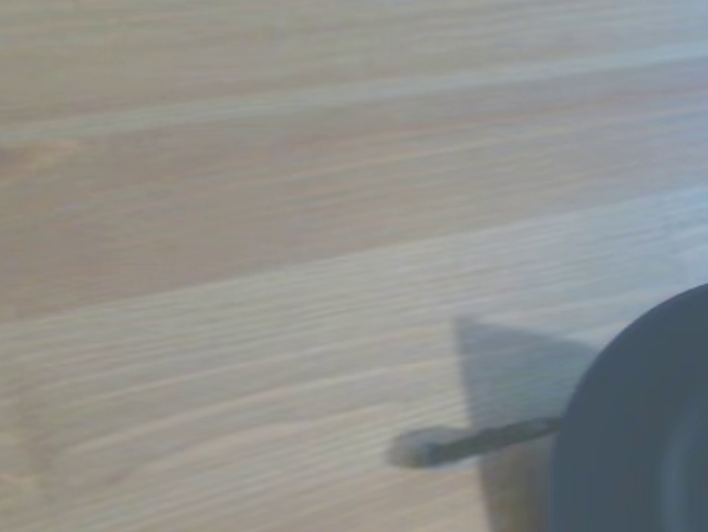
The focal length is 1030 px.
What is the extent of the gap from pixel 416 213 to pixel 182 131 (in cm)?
7.4

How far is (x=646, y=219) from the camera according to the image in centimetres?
34.3

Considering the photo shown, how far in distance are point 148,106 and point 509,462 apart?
14.6 centimetres

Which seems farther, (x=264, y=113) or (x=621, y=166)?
(x=621, y=166)

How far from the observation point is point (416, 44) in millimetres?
326

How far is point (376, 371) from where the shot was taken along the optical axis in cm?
29.7

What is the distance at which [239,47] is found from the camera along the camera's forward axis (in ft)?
0.999

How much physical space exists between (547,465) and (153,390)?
11.9 centimetres

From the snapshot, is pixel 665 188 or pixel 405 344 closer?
pixel 405 344

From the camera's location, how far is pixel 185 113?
294mm

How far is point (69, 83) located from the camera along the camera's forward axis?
0.933 feet

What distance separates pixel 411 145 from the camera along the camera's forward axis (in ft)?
1.042

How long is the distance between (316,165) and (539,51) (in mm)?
93

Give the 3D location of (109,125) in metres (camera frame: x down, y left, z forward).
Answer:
(-0.039, 0.067, 0.286)

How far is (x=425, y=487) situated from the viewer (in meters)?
0.294

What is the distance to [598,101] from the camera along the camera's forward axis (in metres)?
0.346

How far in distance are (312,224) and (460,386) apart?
2.56 inches

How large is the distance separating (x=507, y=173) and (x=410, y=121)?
1.42 inches

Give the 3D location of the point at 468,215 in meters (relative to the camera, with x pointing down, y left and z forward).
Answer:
(-0.016, -0.036, 0.319)

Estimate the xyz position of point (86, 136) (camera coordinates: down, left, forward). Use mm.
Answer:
(-35, 72, 283)
